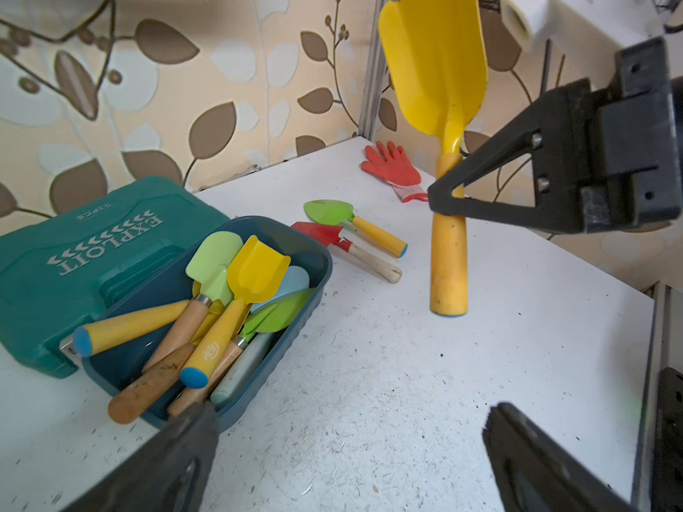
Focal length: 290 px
Is the storage box seen at <323, 271> less than 6.3 inches away from the gripper tips or not?
=> No
